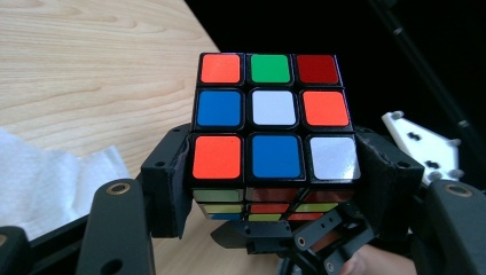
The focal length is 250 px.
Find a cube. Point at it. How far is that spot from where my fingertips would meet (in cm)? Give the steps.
Where the fingertips would meet: at (264, 142), depth ≈ 11.2 cm
Cube: at (274, 123), depth ≈ 9.0 cm
Ahead = object depth - fingertip depth = 9.0 - 11.2 = -2.2 cm
Right of the fingertips ≈ 0.2 cm
Down from the fingertips ≈ -0.7 cm
Distance = sqrt(ahead^2 + right^2 + down^2) = sqrt((-2.2)^2 + 0.2^2 + (-0.7)^2) = 2.3 cm
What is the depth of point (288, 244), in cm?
14.4
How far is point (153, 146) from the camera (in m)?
0.238
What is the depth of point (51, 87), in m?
0.188
